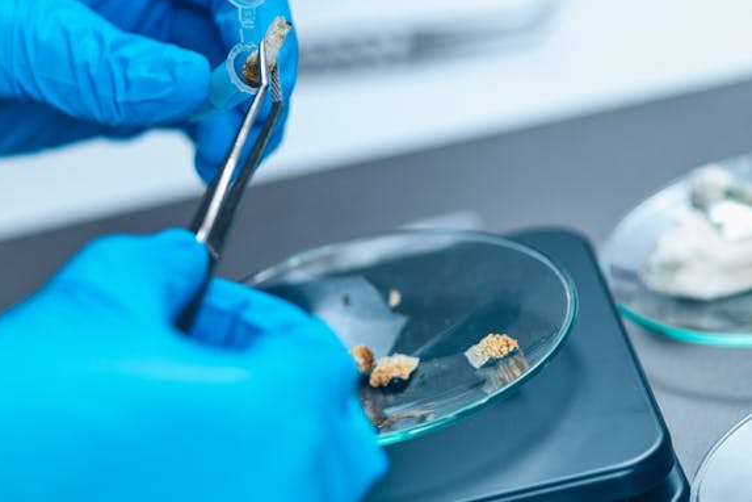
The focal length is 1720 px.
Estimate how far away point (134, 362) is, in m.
0.388
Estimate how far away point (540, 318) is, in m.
0.460
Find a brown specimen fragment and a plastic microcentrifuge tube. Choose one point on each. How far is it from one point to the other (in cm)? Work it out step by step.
Brown specimen fragment: at (269, 51), depth ≈ 48.1 cm
Plastic microcentrifuge tube: at (247, 0), depth ≈ 50.2 cm
Gap across the image ≈ 1.8 cm
Depth gap = 50.2 - 48.1 = 2.1 cm
Distance = sqrt(gap across the image^2 + depth gap^2) = sqrt(1.8^2 + 2.1^2) = 2.8 cm
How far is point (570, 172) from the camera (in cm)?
60.2
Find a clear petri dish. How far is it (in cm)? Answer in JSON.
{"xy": [432, 316], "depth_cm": 48.4}
